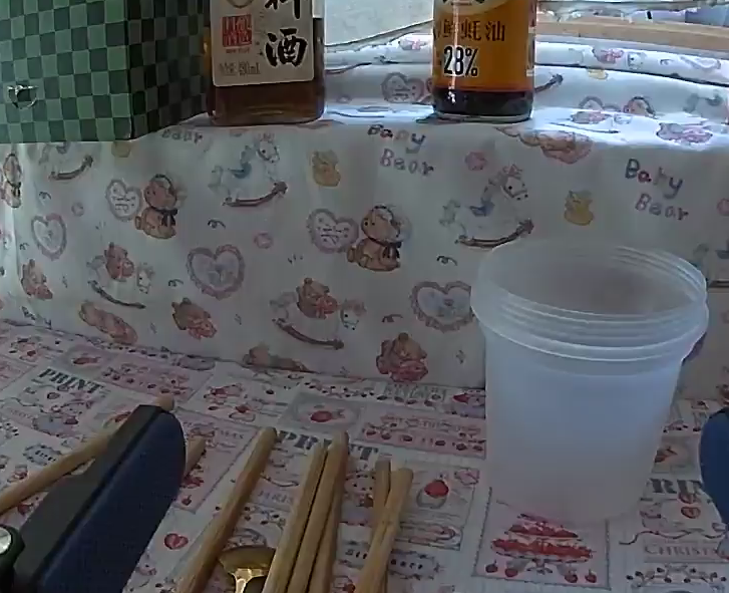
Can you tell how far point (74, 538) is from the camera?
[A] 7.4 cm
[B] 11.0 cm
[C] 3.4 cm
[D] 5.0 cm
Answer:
[A]
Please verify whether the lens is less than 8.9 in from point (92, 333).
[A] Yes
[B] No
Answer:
[B]
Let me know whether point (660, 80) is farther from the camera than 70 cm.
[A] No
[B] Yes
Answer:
[A]
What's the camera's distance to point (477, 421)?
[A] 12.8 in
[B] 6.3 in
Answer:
[A]
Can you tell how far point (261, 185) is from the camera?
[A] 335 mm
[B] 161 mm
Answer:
[A]
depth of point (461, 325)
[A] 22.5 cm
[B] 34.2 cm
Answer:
[B]
